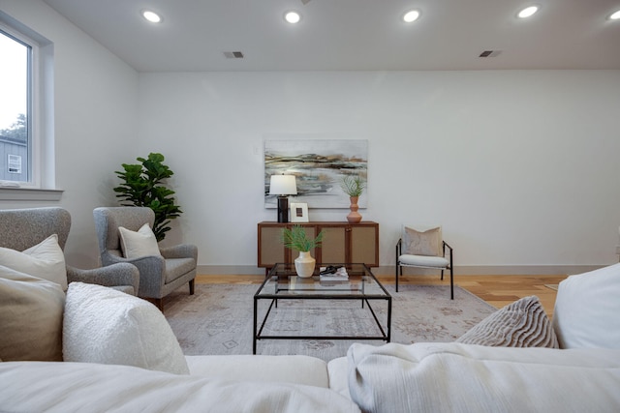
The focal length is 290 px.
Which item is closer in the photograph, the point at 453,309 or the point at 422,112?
the point at 453,309

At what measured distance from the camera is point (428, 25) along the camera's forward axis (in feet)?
10.0

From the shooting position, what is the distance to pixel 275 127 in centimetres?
420

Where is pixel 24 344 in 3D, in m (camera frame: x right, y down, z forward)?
(-0.61, 0.30, 0.62)

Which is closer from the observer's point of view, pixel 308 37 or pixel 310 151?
pixel 308 37

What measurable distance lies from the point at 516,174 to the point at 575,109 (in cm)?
125

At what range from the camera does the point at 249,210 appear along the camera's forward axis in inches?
166

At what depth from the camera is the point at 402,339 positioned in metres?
2.26

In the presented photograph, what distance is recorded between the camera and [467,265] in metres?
4.18

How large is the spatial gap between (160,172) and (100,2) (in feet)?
5.79

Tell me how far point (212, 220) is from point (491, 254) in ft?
13.4

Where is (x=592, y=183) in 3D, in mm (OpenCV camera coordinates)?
(4050, -333, 4137)

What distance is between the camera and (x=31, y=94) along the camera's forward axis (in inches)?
110

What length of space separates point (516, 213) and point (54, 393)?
16.6 ft

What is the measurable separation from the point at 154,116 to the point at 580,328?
4842 mm

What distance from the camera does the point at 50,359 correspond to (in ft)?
2.10

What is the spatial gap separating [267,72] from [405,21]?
1.98 meters

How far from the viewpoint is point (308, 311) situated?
9.16 feet

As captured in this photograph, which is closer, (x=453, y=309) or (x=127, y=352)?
(x=127, y=352)

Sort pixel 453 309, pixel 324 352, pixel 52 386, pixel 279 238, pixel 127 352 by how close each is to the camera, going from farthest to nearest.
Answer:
pixel 279 238, pixel 453 309, pixel 324 352, pixel 127 352, pixel 52 386

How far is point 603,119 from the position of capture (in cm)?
414

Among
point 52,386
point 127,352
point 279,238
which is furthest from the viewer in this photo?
point 279,238

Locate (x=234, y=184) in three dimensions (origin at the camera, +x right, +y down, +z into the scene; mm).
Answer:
(-1097, -326, 4215)
